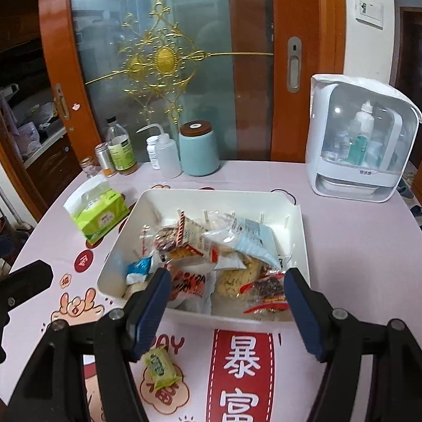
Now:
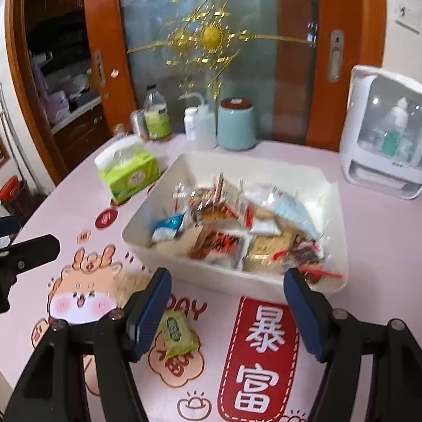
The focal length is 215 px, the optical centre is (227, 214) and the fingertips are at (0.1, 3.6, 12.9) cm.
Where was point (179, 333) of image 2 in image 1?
[163, 368]
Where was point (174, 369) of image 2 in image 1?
[164, 399]
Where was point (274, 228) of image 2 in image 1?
[238, 262]
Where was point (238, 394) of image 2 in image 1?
[224, 416]
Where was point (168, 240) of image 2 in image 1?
[141, 282]
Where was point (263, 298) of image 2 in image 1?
[236, 329]
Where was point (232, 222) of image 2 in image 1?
[199, 258]
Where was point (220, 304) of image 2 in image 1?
[197, 338]
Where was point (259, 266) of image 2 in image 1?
[227, 300]
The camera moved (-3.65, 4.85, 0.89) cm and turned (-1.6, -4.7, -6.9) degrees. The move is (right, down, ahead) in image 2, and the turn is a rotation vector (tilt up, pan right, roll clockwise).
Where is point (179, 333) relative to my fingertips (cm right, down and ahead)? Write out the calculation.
In image 1: (163, 368)
Lens distortion: too large to triangulate
Estimated depth ~ 25.6 cm
Right of the camera ~ -6.5 cm
Down from the camera ~ 16.2 cm
Offset = (right, down, depth) - fingertips = (-6.5, 16.2, 25.6) - (0.1, 3.6, 12.9) = (-6.6, 12.6, 12.7) cm
Between the fingers? no
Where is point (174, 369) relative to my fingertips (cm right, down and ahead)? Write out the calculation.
In image 1: (164, 399)
Lens distortion: too large to triangulate
Estimated depth ~ 23.1 cm
Right of the camera ~ -7.2 cm
Down from the camera ~ 21.2 cm
Offset = (right, down, depth) - fingertips = (-7.2, 21.2, 23.1) - (0.1, 3.6, 12.9) = (-7.3, 17.6, 10.2) cm
Between the fingers? no
